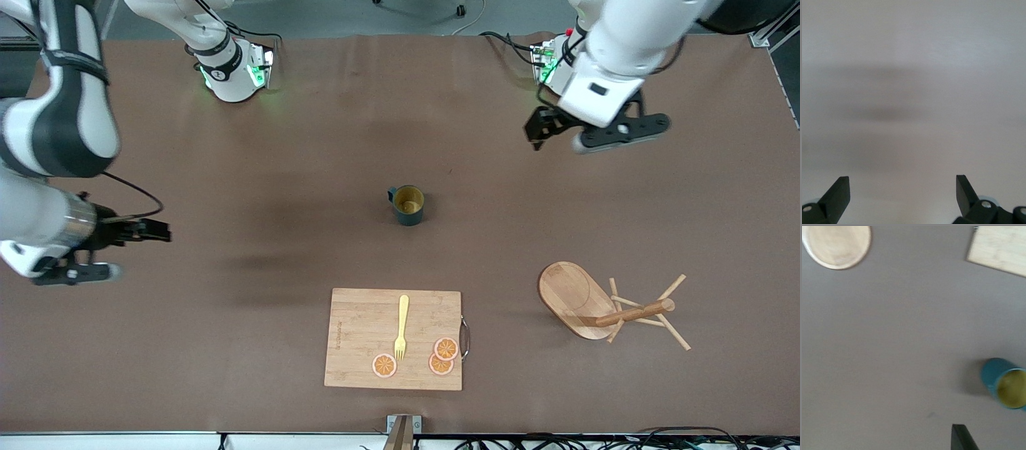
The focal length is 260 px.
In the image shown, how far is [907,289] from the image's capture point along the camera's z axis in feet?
1.855

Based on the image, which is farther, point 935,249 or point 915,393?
point 915,393

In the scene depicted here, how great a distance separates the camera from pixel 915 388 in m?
0.604

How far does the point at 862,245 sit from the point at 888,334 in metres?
0.194

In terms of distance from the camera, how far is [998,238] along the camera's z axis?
54.6 centimetres

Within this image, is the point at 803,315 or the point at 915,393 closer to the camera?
the point at 803,315

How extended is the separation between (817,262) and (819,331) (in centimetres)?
14.8

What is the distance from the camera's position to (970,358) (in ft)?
1.972

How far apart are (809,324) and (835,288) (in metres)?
0.099

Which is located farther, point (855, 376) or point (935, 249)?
point (855, 376)

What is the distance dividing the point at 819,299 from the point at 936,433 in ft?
1.343

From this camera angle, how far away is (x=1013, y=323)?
0.593m

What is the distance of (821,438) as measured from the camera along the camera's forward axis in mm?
611

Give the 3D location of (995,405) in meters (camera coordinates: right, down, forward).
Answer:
(0.188, 0.156, 0.624)

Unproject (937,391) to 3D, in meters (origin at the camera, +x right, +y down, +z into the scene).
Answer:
(0.054, 0.124, 0.609)

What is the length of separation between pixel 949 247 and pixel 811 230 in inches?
11.36

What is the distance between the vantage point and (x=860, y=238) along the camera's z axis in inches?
20.95

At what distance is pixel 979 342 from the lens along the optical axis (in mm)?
596

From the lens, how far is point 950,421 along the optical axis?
62.4cm

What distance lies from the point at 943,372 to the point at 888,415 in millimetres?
163

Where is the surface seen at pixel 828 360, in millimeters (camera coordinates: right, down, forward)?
(-194, 52, 580)
